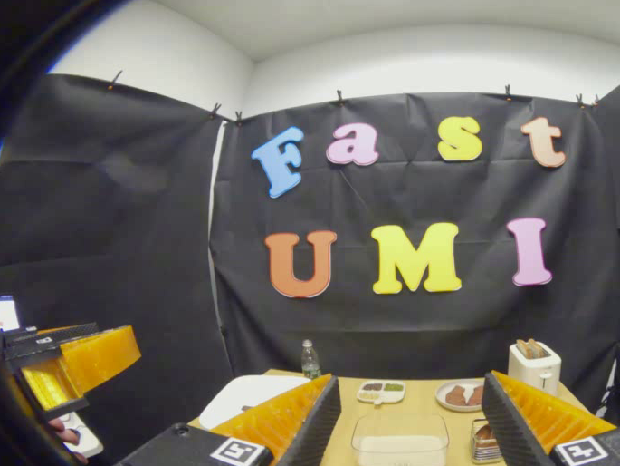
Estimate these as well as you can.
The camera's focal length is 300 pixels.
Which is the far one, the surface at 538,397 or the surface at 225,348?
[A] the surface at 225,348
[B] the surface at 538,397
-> A
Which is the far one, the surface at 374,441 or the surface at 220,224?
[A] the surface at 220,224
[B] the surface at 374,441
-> A
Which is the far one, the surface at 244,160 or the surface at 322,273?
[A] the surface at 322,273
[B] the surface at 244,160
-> B
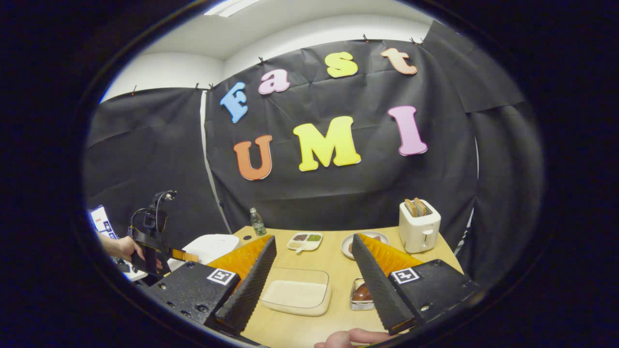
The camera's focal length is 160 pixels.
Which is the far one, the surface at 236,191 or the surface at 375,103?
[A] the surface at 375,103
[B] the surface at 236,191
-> B
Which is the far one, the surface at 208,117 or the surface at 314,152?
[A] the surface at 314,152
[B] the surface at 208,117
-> B
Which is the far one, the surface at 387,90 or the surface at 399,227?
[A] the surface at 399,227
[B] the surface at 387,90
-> B
